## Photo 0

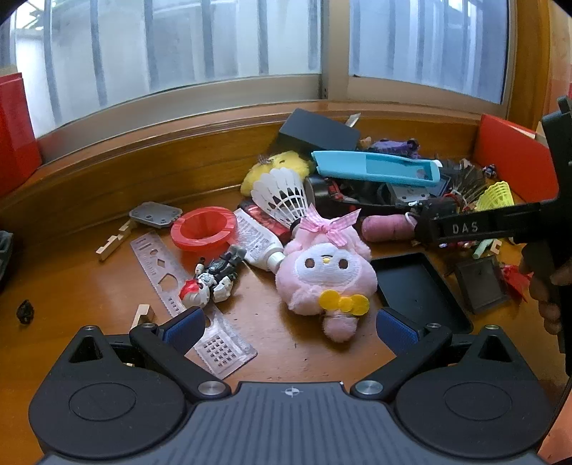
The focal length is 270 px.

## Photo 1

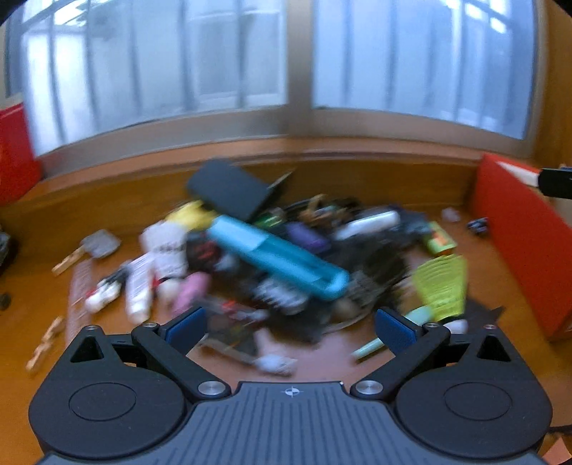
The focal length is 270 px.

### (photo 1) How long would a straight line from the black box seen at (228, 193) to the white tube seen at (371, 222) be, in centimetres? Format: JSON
{"estimate_cm": 18.5}

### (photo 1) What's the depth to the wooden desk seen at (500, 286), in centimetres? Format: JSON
{"estimate_cm": 27.8}

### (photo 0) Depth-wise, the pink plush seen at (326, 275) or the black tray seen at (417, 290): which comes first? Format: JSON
{"estimate": "pink plush"}

